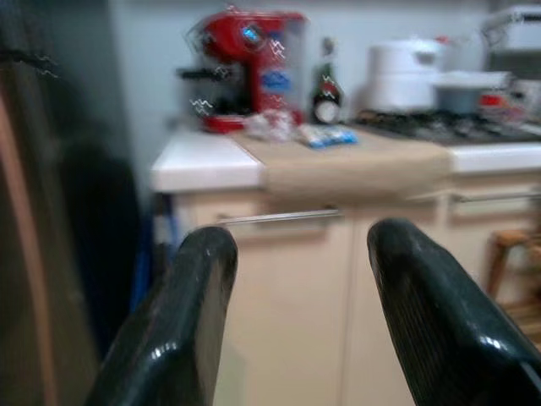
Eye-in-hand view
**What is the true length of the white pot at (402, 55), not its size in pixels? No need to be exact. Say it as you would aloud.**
one hundred seventy-six millimetres

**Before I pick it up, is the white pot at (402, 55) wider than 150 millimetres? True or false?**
false

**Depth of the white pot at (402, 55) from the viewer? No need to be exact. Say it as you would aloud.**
eight hundred twenty millimetres

